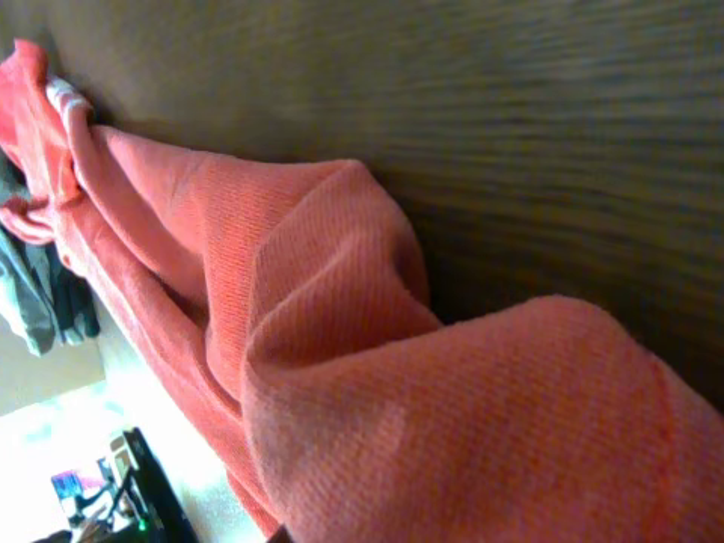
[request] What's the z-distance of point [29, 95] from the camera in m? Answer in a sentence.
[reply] The camera depth at point [29, 95] is 0.339m.
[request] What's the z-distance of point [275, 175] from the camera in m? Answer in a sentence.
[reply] The camera depth at point [275, 175] is 0.110m.
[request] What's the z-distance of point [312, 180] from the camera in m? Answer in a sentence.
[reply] The camera depth at point [312, 180] is 0.101m.
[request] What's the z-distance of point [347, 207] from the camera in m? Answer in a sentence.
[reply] The camera depth at point [347, 207] is 0.090m.
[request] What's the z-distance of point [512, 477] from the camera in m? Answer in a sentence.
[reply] The camera depth at point [512, 477] is 0.053m.
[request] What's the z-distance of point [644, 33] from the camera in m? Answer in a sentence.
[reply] The camera depth at point [644, 33] is 0.047m.
